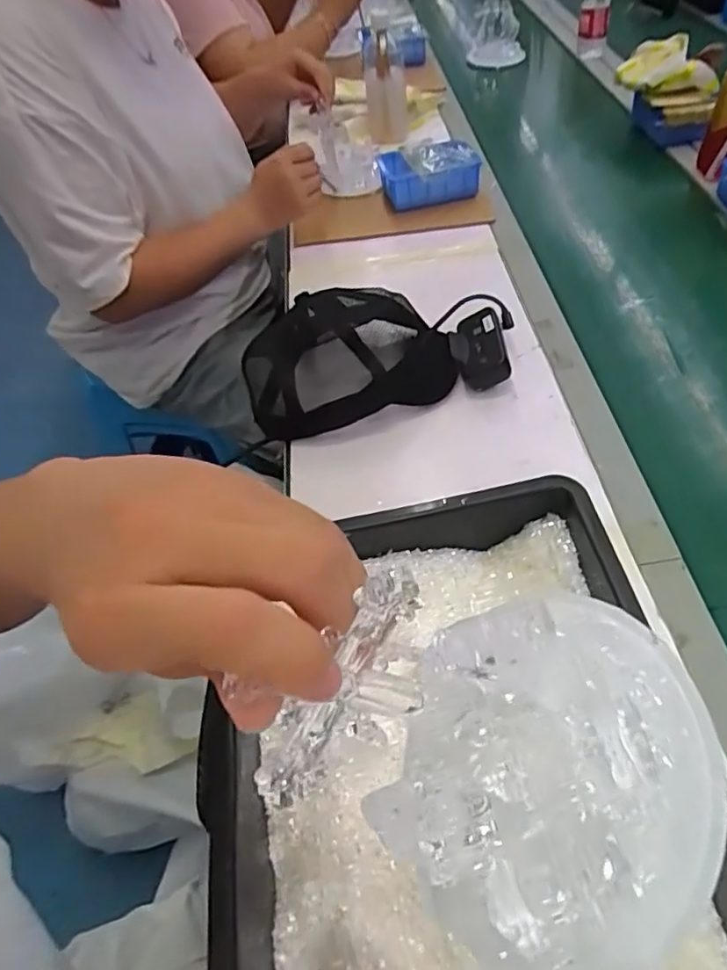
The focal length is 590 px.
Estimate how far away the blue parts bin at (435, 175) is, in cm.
91.0
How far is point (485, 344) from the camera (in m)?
0.642
